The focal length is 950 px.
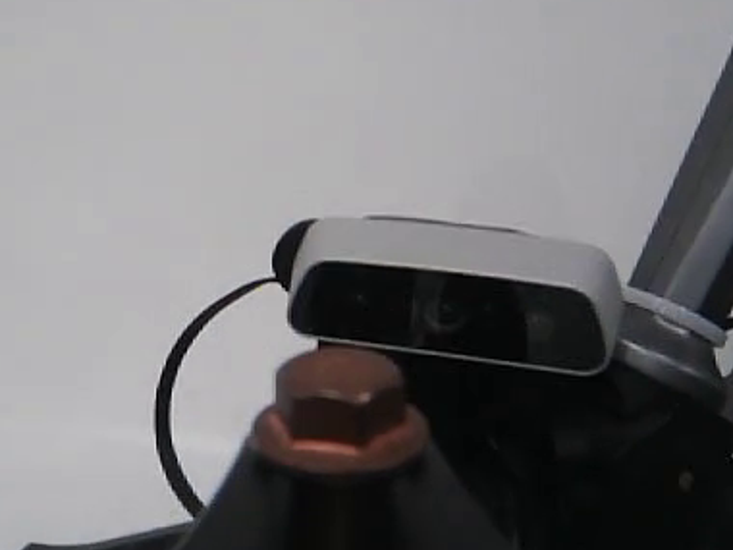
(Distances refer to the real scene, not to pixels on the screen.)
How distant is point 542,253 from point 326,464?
0.361 ft

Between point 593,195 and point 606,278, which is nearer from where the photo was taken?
point 606,278

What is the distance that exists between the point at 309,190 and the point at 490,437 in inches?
18.04

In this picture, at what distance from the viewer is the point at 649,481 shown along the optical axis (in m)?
0.22

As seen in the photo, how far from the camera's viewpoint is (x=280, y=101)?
0.66m

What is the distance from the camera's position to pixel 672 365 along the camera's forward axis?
21.8cm

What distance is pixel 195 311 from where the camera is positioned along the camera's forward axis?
2.243ft

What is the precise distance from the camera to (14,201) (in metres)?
0.66

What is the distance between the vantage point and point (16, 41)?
0.64 m

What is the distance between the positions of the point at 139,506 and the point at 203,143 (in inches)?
9.69

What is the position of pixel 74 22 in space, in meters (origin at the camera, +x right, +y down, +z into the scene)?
(-0.199, -0.173, 0.638)

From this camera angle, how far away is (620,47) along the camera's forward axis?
65.2 centimetres

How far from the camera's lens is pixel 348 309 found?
0.20 metres

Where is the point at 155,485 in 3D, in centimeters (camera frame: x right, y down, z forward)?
(-13.9, 13.8, 62.7)

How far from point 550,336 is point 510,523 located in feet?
0.15

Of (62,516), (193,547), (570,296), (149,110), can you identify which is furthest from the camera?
(149,110)

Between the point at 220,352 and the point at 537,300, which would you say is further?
the point at 220,352
